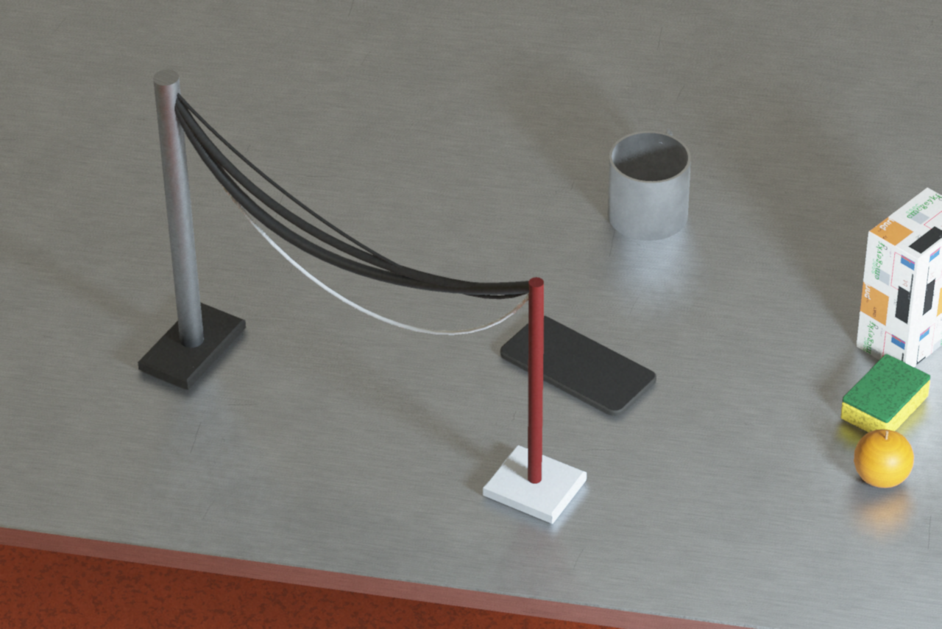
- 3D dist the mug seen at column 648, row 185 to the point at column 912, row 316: 0.35 m
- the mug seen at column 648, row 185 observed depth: 3.30 m
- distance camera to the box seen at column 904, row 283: 3.11 m
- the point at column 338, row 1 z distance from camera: 3.69 m
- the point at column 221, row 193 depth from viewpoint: 3.42 m
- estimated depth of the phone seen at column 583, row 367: 3.19 m
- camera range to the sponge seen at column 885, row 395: 3.12 m
